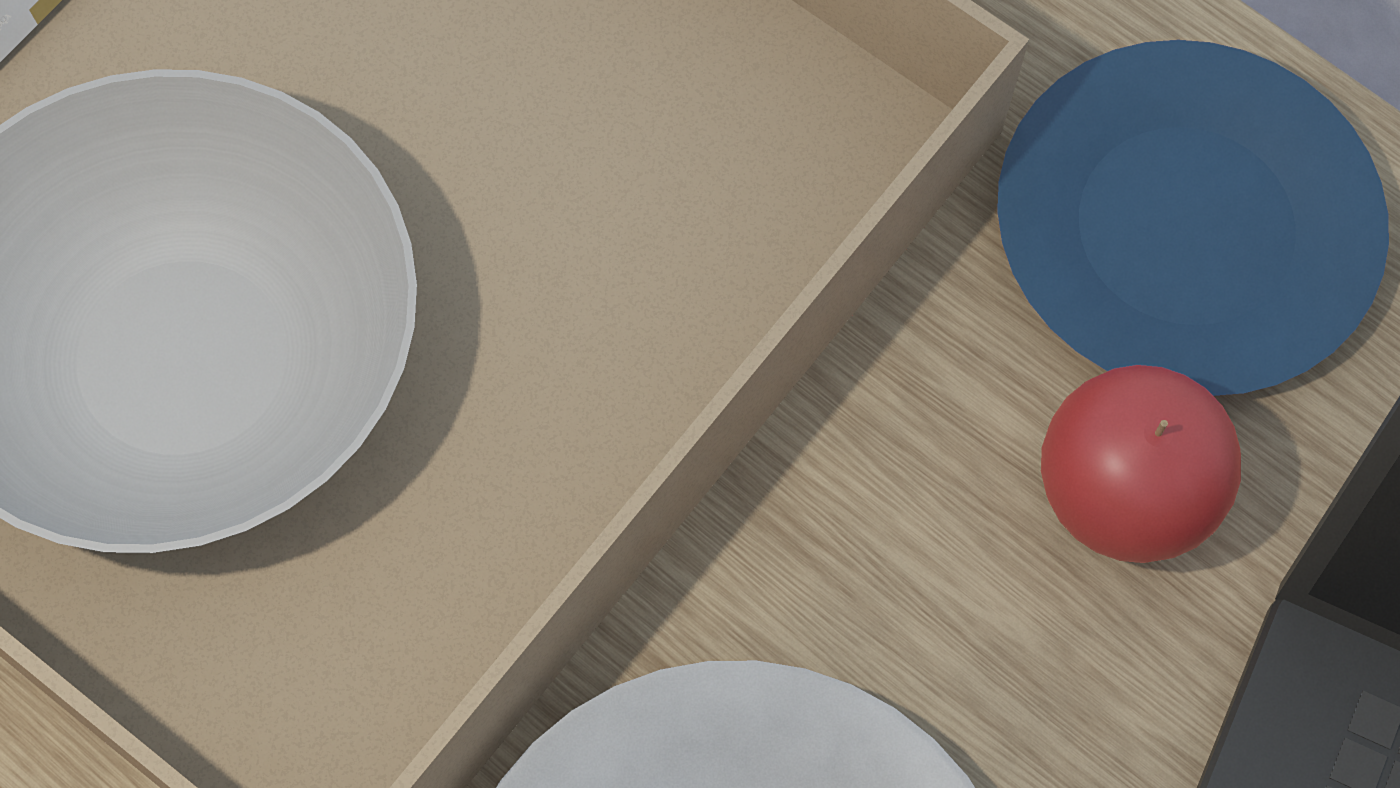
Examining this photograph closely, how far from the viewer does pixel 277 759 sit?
846mm

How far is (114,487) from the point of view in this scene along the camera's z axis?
0.87 meters

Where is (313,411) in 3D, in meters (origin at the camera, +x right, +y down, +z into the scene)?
(-0.144, 0.007, 0.882)

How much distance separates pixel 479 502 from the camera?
34.72 inches

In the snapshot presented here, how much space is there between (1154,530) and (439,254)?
0.959ft

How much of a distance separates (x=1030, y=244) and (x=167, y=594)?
0.35 m

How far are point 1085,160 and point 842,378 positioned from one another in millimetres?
133

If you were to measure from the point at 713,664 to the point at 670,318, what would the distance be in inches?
5.66

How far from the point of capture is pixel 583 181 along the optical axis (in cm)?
92.9

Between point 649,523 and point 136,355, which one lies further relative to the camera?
point 136,355

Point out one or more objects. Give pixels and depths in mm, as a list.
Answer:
- bowl [188, 308]: 903 mm

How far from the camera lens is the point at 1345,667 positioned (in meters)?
0.86

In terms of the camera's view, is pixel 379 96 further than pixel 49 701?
Yes

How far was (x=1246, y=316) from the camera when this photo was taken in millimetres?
912

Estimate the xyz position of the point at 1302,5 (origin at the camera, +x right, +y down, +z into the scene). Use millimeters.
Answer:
(341, -220, 1342)

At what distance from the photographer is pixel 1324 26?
4.404 ft

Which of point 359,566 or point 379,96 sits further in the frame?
point 379,96

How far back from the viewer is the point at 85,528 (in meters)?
0.84
